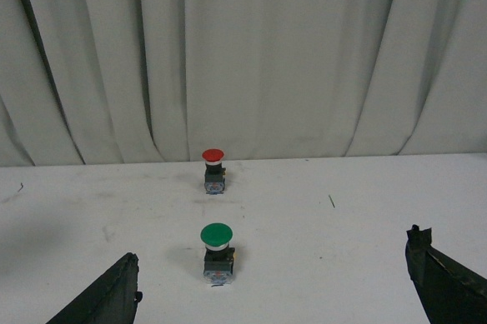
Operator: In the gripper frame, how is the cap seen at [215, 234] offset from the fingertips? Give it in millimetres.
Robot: Move 31 millimetres left, 185 millimetres down and 235 millimetres forward.
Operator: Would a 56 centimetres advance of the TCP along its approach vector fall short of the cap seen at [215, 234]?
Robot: No
